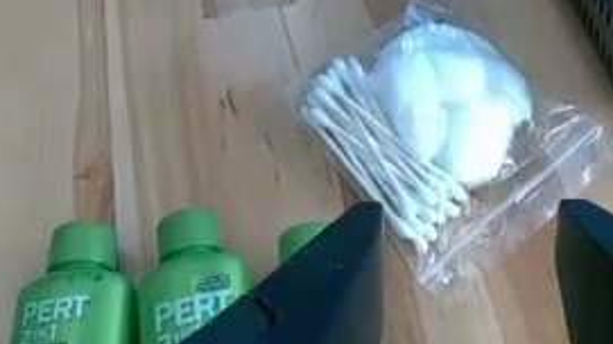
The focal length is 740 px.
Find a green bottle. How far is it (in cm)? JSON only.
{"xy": [73, 324], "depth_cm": 23.5}
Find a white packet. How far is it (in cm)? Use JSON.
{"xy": [451, 143], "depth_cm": 28.9}
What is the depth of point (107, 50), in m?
0.329
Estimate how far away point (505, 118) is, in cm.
29.9
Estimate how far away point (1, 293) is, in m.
0.265
